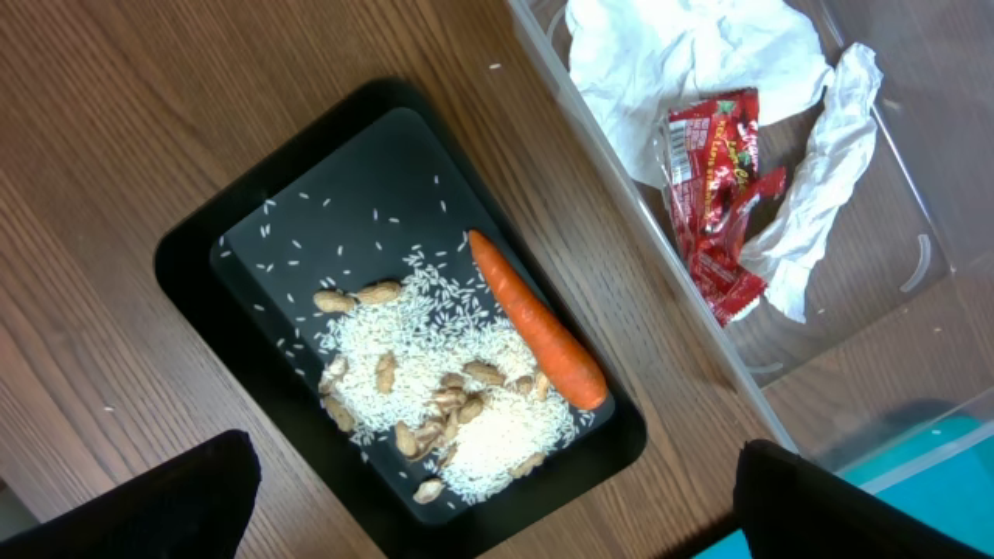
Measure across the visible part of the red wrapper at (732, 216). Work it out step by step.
Actual size: about 11.8 cm
Opposite edges: (708, 100), (750, 302)
Size in pixels = sqrt((750 - 708)^2 + (302 - 100)^2) = 206 px
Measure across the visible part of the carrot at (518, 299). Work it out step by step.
Actual size: about 13.2 cm
Opposite edges: (469, 236), (599, 405)
Size in pixels = sqrt((599 - 469)^2 + (405 - 236)^2) = 213 px
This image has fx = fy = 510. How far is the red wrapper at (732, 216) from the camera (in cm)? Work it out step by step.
Distance = focal length * actual size / size in pixels = 510 * 11.8 / 206 = 29.2 cm
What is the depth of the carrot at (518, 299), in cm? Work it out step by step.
Distance = focal length * actual size / size in pixels = 510 * 13.2 / 213 = 31.6 cm
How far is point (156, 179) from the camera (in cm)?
31.2
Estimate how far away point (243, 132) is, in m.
0.31
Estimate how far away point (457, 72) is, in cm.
30.2
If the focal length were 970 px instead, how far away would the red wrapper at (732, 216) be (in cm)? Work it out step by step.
Distance = focal length * actual size / size in pixels = 970 * 11.8 / 206 = 55.6 cm
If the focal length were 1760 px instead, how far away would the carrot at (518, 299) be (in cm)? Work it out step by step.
Distance = focal length * actual size / size in pixels = 1760 * 13.2 / 213 = 109.1 cm
